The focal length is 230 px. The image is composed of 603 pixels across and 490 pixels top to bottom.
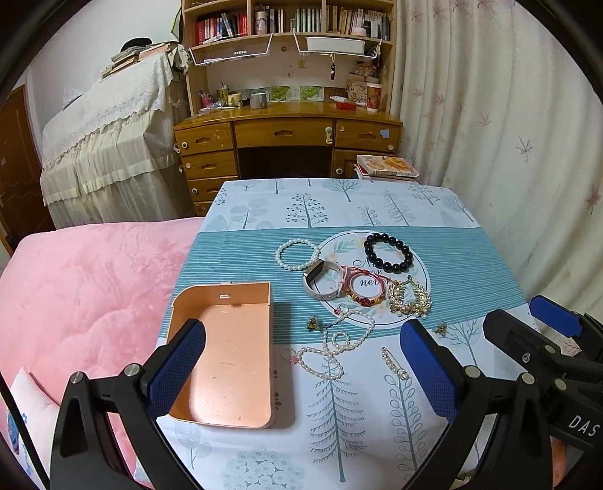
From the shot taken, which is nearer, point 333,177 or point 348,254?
point 348,254

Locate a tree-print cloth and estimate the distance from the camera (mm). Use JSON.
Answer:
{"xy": [338, 421], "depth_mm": 210}

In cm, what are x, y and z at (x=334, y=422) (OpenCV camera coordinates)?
(3.9, 18.7, 21.0)

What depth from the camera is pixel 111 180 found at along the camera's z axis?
39.74 inches

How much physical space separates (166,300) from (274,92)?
1.461m

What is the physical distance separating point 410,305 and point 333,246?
0.552ft

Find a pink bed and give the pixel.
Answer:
(87,286)

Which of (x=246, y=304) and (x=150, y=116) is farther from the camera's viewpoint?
(x=150, y=116)

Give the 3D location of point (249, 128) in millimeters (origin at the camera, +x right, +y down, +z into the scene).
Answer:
(-249, -626, 1001)

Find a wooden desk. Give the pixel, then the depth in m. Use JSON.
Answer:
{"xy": [286, 140], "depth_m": 1.044}

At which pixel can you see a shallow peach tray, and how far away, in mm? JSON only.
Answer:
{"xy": [230, 362], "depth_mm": 260}

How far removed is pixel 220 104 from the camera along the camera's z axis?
3.833ft

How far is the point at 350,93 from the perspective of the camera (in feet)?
3.906

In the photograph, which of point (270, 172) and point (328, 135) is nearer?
point (328, 135)

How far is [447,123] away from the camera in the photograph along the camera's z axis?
25.04 inches

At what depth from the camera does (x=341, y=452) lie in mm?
183

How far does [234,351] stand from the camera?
271 mm

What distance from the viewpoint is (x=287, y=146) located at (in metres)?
1.126

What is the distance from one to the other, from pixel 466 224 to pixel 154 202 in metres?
1.465

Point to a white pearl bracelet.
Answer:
(297, 254)

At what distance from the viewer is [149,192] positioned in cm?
110.9

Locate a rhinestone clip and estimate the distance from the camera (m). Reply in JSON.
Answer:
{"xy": [392, 362], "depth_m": 0.258}

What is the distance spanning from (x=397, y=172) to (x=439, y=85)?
1.518 ft
